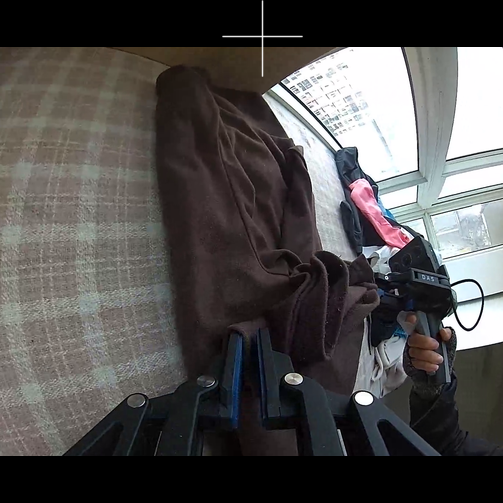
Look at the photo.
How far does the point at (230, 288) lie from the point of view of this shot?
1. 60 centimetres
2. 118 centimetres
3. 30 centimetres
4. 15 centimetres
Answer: 4
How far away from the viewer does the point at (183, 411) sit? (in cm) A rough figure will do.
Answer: 6 centimetres
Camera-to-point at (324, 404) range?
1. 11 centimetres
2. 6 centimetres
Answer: 2
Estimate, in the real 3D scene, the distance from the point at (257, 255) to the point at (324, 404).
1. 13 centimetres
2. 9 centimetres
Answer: 1
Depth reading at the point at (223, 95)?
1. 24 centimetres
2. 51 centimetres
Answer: 1
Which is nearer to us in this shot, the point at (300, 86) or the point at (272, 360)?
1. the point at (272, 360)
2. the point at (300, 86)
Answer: 1
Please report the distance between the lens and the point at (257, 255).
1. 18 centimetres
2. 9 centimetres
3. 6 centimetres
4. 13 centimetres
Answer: 1
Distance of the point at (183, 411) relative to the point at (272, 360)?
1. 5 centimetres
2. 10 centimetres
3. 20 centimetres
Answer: 1
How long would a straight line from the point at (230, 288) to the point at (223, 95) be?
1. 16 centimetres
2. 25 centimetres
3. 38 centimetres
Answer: 2
